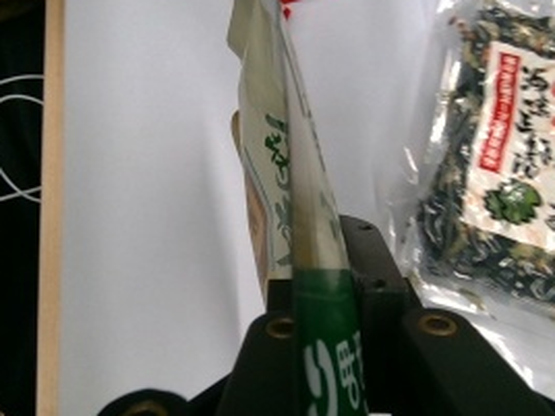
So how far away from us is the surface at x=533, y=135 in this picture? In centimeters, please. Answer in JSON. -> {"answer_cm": 25.9}
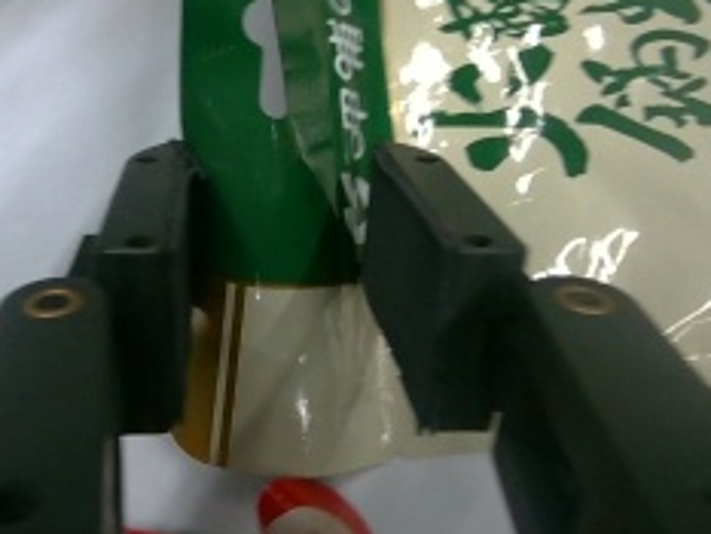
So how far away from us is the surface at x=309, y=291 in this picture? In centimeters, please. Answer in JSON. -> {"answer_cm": 9.5}
